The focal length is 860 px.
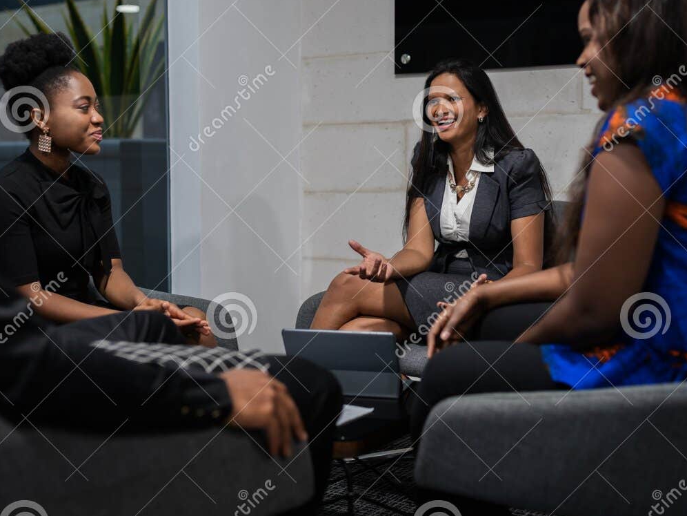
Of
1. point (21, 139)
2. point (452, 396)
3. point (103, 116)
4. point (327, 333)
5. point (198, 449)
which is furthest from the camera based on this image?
point (103, 116)

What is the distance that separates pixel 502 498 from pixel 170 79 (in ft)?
9.89

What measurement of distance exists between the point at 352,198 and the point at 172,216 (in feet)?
2.95

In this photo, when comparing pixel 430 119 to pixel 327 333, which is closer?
pixel 327 333

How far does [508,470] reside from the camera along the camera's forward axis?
1362 millimetres

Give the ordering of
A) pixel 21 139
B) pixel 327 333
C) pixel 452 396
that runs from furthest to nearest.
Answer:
1. pixel 21 139
2. pixel 327 333
3. pixel 452 396

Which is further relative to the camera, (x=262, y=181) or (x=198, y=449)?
(x=262, y=181)

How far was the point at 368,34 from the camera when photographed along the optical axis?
4.19 meters

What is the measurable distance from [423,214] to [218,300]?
1.19 meters

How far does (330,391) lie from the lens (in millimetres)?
1335

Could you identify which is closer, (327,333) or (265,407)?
(265,407)

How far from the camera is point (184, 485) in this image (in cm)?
120

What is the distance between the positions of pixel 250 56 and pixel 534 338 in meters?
2.96

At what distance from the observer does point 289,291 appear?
4.46 metres

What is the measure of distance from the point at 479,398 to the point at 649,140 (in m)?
0.48

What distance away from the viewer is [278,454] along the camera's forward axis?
1.23m

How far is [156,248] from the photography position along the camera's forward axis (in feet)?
13.0

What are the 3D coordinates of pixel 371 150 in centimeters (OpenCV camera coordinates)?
(14, -52, 421)

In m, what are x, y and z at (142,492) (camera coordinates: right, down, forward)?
(-0.28, 0.32, 1.19)

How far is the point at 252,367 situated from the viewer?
1.26 m

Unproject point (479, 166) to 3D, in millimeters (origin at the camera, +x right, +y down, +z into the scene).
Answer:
(507, -344, 3222)

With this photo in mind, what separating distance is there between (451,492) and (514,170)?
1.96m

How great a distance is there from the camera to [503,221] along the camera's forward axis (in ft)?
10.3
